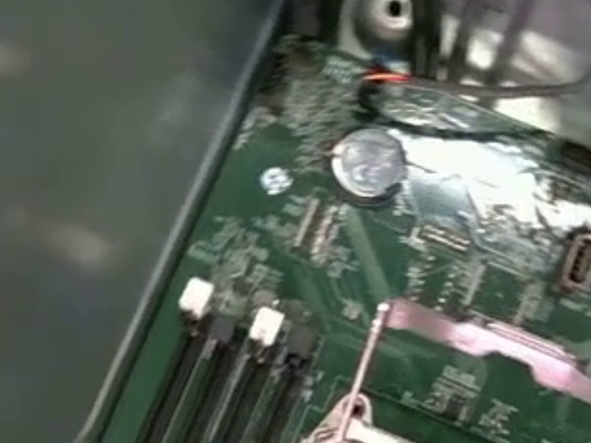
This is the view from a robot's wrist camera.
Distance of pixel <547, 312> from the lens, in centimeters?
About 21.0 centimeters
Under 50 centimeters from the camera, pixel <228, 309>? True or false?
True
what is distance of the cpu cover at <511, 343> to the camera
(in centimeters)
About 20.9 centimeters
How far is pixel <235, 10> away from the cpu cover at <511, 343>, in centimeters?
About 11.6 centimeters
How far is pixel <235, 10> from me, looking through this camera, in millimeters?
About 205 millimeters
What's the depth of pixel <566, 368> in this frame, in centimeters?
About 20.6 centimeters
